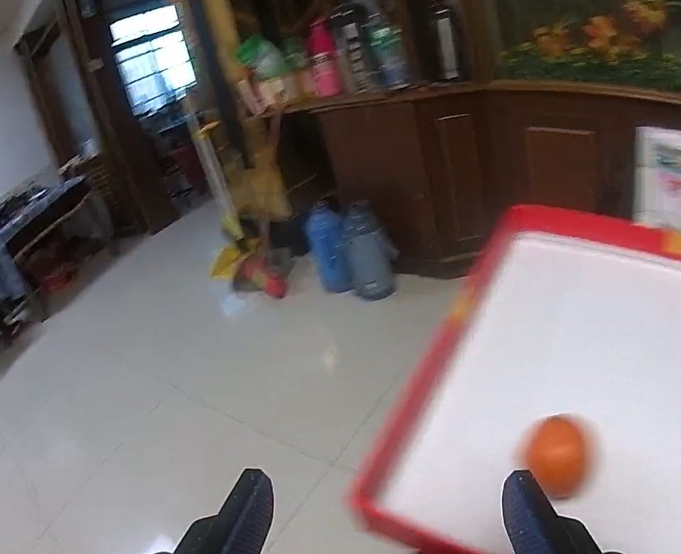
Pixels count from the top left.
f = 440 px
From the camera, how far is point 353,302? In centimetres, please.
174.1 centimetres
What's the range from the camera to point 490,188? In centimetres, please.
152.7 centimetres
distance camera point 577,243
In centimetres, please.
29.4 centimetres
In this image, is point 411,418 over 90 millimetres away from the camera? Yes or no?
Yes
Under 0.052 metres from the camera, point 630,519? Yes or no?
No
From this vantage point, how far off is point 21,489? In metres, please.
1.315 metres
